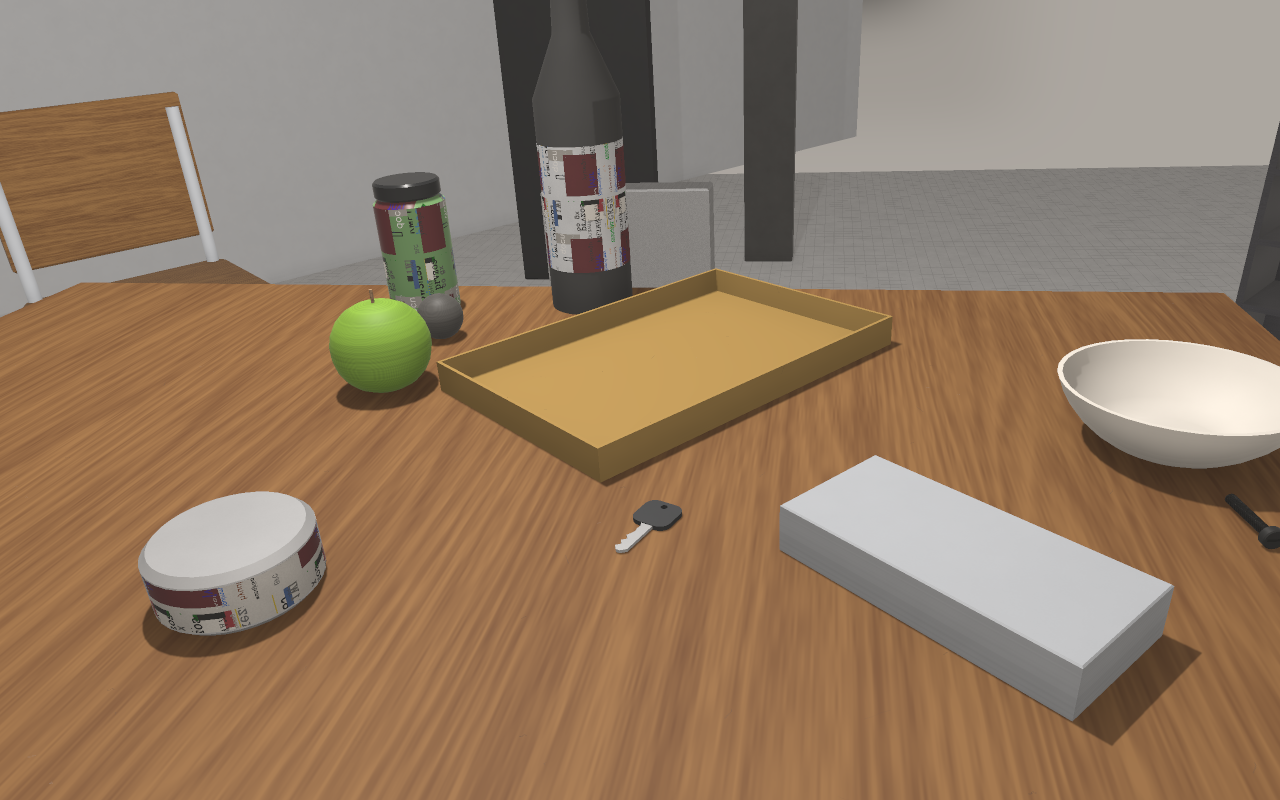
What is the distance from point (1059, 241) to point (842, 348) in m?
3.214

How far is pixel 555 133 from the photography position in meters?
0.753

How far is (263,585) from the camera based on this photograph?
1.421 feet

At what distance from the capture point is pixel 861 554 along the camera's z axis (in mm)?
426

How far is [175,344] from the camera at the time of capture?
2.657 feet

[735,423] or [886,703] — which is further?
[735,423]

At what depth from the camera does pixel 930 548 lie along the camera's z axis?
0.421 m

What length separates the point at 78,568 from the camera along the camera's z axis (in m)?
0.497

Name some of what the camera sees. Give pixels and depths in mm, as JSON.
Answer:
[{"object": "ball", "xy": [441, 315], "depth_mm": 760}, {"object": "box", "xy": [979, 581], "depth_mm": 397}]

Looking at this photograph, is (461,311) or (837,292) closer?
(461,311)

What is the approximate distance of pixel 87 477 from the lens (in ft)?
1.942

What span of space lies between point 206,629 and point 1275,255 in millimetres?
2339

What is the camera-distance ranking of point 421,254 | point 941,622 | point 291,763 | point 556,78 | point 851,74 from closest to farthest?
point 291,763 < point 941,622 < point 556,78 < point 421,254 < point 851,74

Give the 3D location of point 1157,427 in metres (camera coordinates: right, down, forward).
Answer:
(0.283, 0.015, 0.489)

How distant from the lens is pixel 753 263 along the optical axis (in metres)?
3.439

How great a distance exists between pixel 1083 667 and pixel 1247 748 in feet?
0.222

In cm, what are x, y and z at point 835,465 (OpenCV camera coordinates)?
(12.0, 4.0, 55.1)

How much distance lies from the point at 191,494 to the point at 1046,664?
0.492 m
